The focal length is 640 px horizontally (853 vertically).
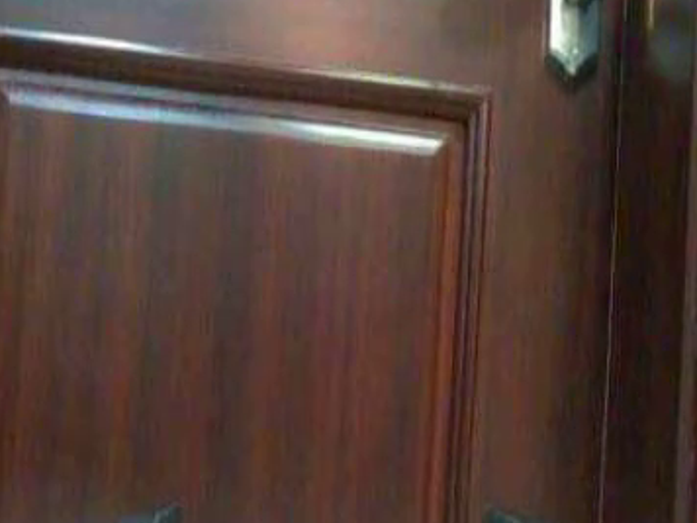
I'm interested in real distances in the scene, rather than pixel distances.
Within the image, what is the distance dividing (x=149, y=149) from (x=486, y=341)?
31.4cm

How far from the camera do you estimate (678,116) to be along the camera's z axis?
0.512 meters

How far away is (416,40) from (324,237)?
0.500 feet

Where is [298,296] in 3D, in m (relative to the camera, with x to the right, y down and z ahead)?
(-0.043, 0.023, 0.545)

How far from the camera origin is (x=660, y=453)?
1.621 ft

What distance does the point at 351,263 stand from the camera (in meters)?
0.553

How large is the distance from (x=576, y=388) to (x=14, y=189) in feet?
1.628

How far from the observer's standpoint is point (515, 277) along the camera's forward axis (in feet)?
1.870

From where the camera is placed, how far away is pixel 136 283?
52.5 cm

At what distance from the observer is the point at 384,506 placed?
546 millimetres

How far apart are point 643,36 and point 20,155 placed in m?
0.525

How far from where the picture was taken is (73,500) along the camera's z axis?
50.8 cm

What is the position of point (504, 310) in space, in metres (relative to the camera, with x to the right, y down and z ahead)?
(0.135, 0.033, 0.567)

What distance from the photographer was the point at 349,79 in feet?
1.831

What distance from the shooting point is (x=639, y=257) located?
1.772 feet

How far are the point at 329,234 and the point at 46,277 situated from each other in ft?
0.784

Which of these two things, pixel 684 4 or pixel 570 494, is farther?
pixel 570 494

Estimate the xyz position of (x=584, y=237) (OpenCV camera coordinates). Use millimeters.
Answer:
(207, -15, 580)

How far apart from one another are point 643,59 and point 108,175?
1.483 feet

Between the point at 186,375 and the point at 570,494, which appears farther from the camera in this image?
the point at 570,494
